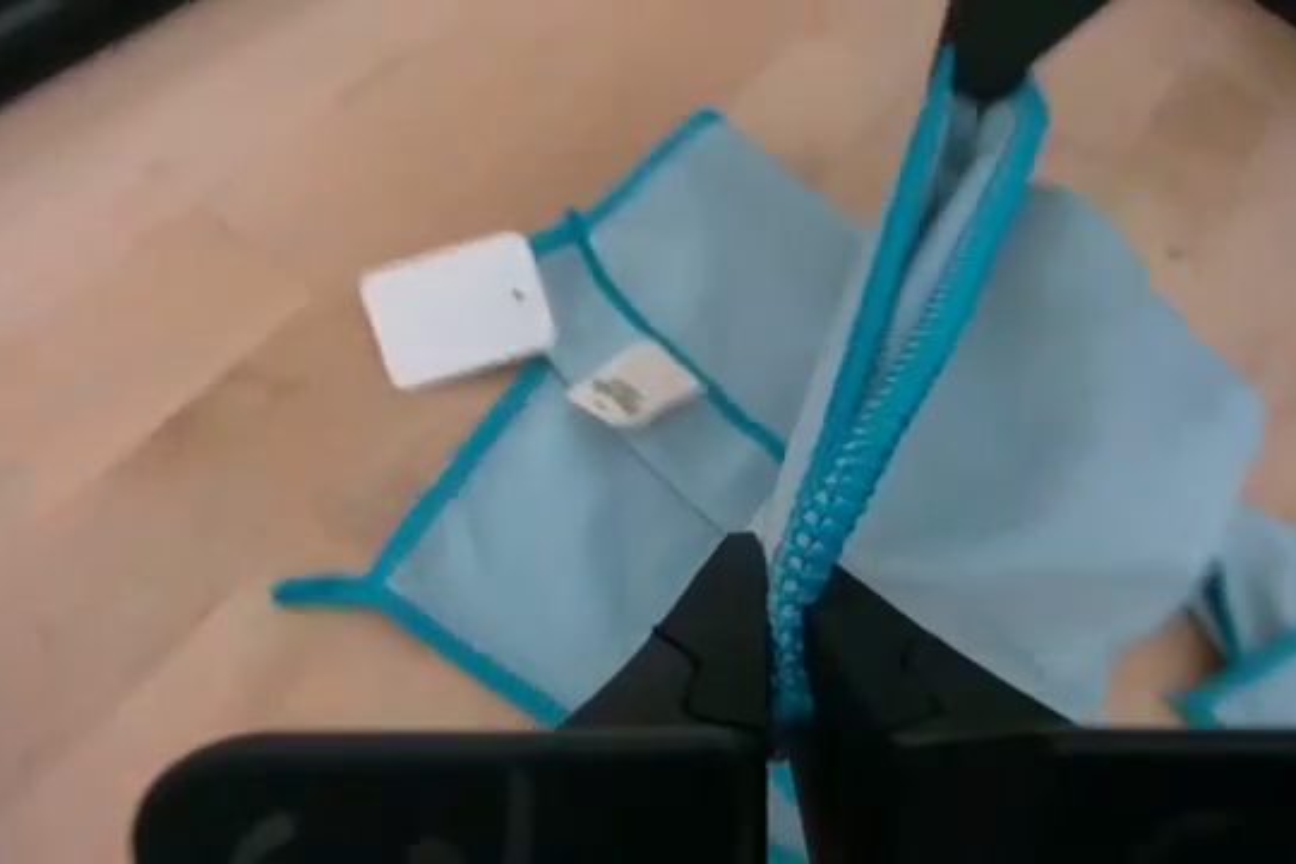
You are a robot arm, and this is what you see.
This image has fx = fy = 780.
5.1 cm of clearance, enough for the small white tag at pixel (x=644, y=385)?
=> yes
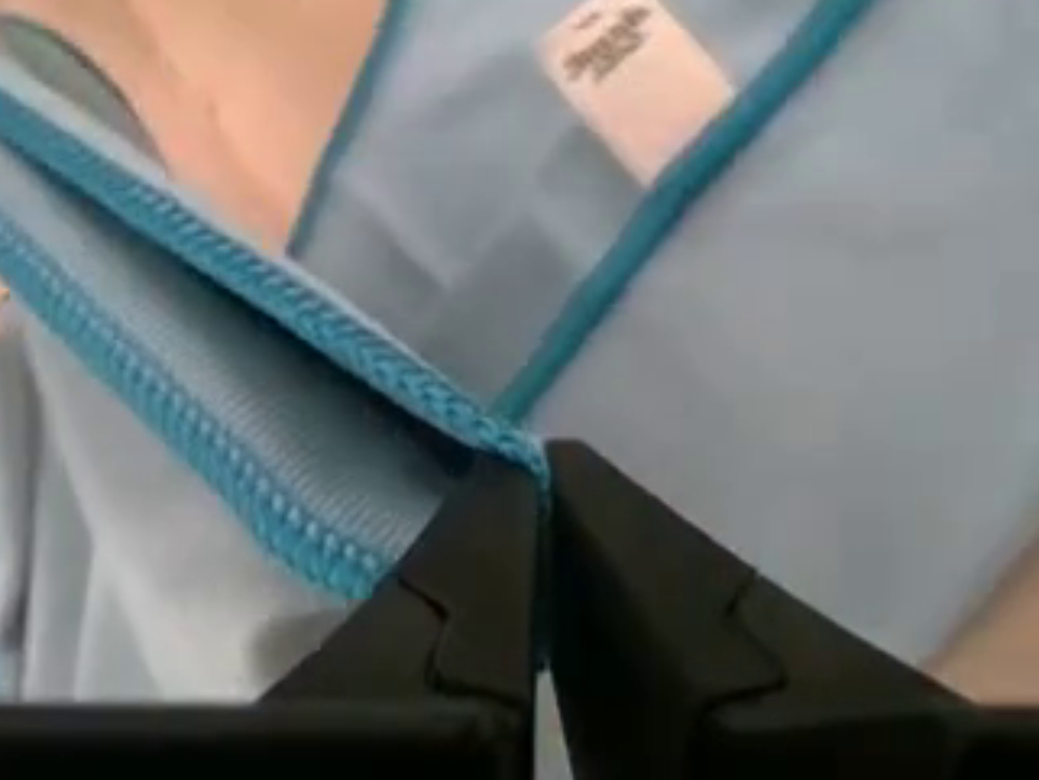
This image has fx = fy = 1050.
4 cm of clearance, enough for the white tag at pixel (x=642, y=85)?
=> yes
